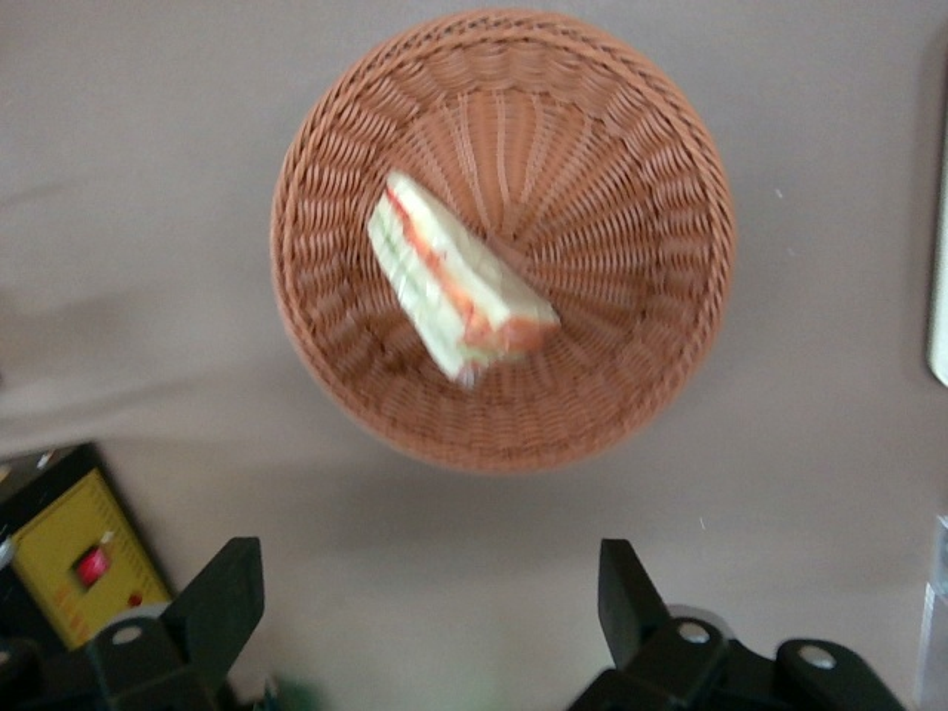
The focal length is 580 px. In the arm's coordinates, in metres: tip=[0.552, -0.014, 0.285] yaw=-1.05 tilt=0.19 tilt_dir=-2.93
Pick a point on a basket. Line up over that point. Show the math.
Basket: at (622, 178)
Going straight down, the gripper lands at: (470, 361)
Offset right in the picture ≈ 0.095 m
Offset up in the picture ≈ 0.090 m
Picture right, in the arm's axes = (cos(yaw), sin(yaw)) = (cos(-1.05), sin(-1.05)) = (0.498, -0.867)
Picture up, in the arm's axes = (-sin(yaw), cos(yaw)) = (0.867, 0.498)
Move = offset right · picture right + offset up · picture up = 0.095 · (0.498, -0.867) + 0.090 · (0.867, 0.498) = (0.125, -0.038) m
Target = tip + move = (0.552, -0.014) + (0.125, -0.038) = (0.677, -0.052) m
Distance to move = √(0.125² + (-0.038)²) = 0.131 m
Lined up before the move (within 0.02 m)? 0.131 ≥ 0.02, so no
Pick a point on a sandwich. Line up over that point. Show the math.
Sandwich: at (459, 296)
Going straight down, the gripper lands at: (470, 361)
Offset right in the picture ≈ -0.006 m
Offset up in the picture ≈ 0.032 m
Picture right, in the arm's axes = (cos(yaw), sin(yaw)) = (cos(-1.05), sin(-1.05)) = (0.498, -0.867)
Picture up, in the arm's axes = (-sin(yaw), cos(yaw)) = (0.867, 0.498)
Move = offset right · picture right + offset up · picture up = -0.006 · (0.498, -0.867) + 0.032 · (0.867, 0.498) = (0.025, 0.021) m
Target = tip + move = (0.552, -0.014) + (0.025, 0.021) = (0.577, 0.007) m
Distance to move = √(0.025² + 0.021²) = 0.033 m
Lined up before the move (within 0.02 m)? 0.033 ≥ 0.02, so no
